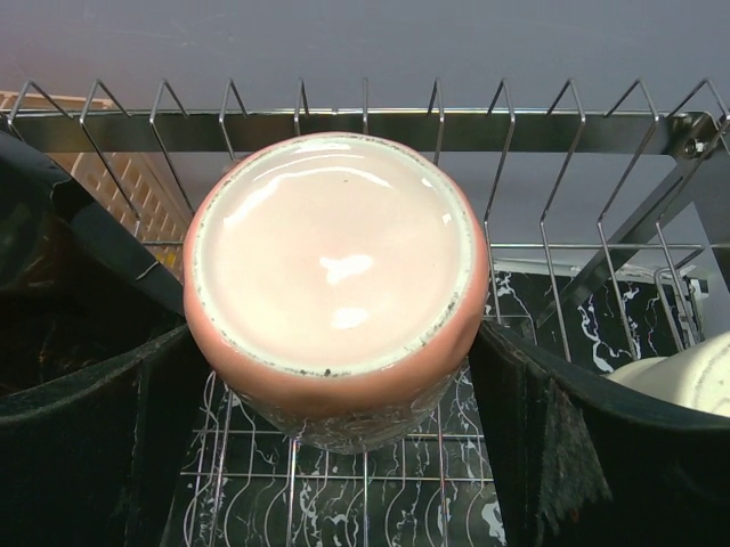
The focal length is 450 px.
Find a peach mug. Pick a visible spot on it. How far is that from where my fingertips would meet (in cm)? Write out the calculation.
Where the fingertips would meet: at (341, 328), depth ≈ 14.9 cm
Peach mug: at (338, 270), depth ≈ 10.5 cm
Ahead = object depth - fingertip depth = 10.5 - 14.9 = -4.4 cm
Right of the fingertips ≈ 0.2 cm
Down from the fingertips ≈ -1.8 cm
Straight-line distance = √(ahead² + right² + down²) = √((-4.4)² + 0.2² + (-1.8)²) = 4.8 cm
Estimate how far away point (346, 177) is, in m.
0.116
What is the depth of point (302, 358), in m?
0.096
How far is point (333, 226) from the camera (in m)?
0.110
